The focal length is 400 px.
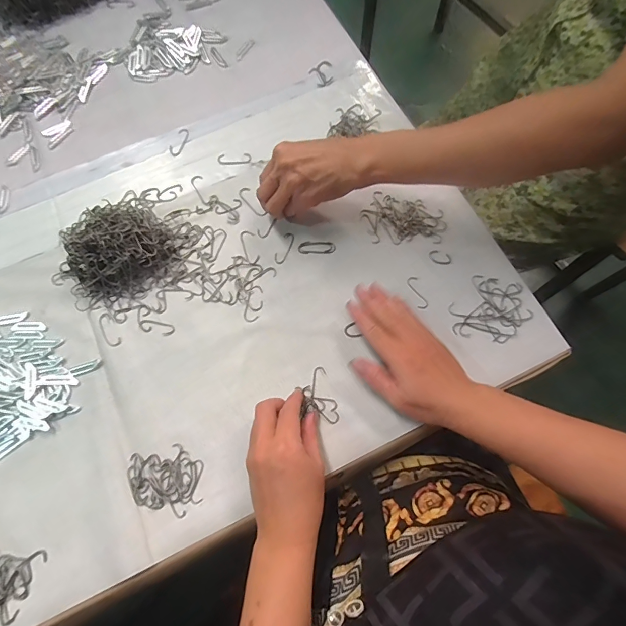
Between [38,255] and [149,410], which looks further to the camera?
[38,255]

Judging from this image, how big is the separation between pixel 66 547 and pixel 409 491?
340 mm

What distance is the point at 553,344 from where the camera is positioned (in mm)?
430

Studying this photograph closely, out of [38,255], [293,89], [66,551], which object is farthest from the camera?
[293,89]

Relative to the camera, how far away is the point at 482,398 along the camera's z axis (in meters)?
0.362

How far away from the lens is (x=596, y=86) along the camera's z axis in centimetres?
31.7

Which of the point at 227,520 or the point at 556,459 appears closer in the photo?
the point at 556,459

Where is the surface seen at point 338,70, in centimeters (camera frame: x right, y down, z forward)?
(3.5, -33.6, 54.9)

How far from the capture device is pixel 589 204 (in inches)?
21.44

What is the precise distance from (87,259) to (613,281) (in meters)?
1.417

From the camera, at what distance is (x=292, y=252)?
0.471 meters

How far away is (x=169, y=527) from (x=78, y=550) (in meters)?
0.088

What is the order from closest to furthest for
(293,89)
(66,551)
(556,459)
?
(556,459) → (66,551) → (293,89)

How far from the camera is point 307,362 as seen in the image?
1.418 feet

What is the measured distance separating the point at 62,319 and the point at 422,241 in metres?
0.426

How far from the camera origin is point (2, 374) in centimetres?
43.1

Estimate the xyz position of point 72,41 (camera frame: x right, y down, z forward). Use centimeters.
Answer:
(-35.6, -40.2, 58.6)

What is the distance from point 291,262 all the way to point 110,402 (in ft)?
0.820

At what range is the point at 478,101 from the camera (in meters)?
0.684

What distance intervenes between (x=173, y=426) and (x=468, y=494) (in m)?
0.304

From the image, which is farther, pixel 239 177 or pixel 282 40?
pixel 282 40

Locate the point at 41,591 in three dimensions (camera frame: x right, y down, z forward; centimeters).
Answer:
(-25.5, 26.2, 37.3)

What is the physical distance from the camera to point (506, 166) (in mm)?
363
